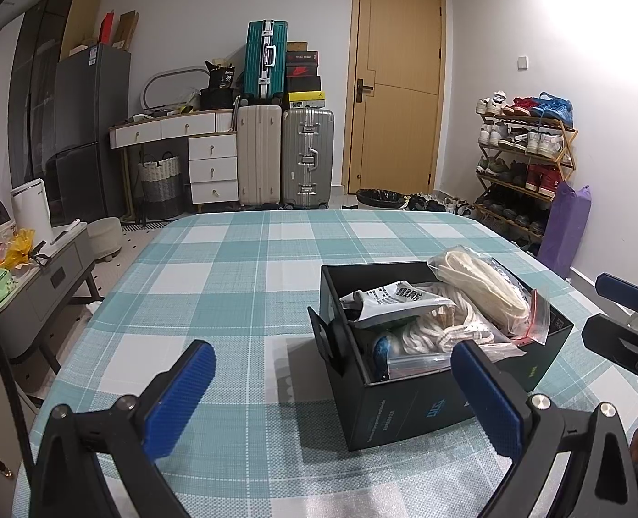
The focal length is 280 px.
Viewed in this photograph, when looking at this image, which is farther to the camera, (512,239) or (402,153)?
(402,153)

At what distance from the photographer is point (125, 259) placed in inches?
51.06

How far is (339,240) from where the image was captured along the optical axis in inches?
17.96

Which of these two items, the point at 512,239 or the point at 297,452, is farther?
the point at 512,239

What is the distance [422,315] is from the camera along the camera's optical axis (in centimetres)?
16.2

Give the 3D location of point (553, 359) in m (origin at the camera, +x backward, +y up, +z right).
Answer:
(-0.158, -0.082, 0.189)

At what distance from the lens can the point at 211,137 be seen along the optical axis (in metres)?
1.669

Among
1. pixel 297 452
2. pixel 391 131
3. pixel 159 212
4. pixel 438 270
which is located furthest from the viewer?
pixel 391 131

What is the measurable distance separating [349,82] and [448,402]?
8.067ft

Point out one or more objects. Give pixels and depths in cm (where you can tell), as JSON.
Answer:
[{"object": "white drawer desk", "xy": [198, 152], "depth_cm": 169.1}, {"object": "black box", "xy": [409, 409], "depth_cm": 13.4}, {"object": "shoe rack", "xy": [524, 162]}, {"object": "grey printed pouch", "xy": [396, 304], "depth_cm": 16.3}, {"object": "teal checked tablecloth", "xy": [226, 285], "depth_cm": 32.1}, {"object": "door", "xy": [396, 88], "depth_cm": 209.4}]

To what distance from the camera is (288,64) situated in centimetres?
163.7

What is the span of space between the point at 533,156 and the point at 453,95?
1.382 meters

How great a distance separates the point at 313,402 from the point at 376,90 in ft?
8.219

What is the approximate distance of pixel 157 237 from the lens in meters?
0.440

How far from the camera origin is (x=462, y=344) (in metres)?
0.100

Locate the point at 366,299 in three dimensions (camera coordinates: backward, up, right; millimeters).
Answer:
(-179, -26, 31)

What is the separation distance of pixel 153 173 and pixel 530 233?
7.855 ft

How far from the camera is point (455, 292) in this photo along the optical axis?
18.5 centimetres
